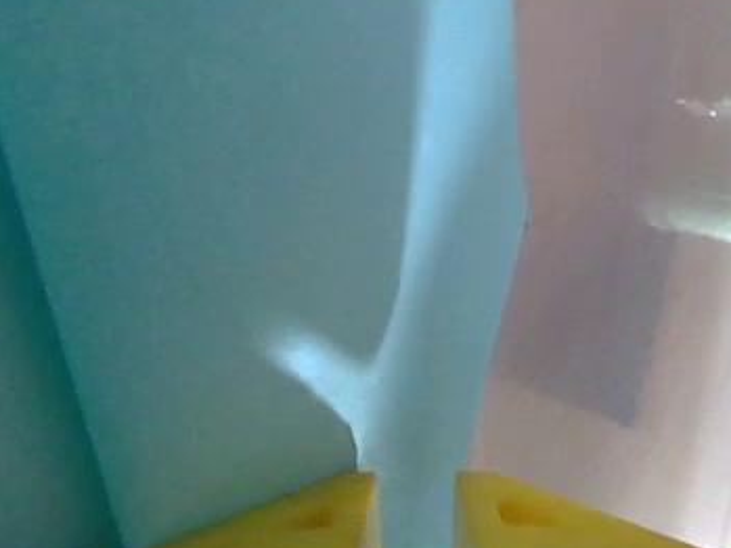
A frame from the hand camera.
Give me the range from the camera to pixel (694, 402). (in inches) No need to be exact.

11 inches.

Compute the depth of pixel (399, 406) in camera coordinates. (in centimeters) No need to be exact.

11 centimeters.

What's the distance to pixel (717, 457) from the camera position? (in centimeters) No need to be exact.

36 centimeters.

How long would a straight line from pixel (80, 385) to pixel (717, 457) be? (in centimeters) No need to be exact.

35 centimeters.

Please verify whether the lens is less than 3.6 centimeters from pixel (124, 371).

No.

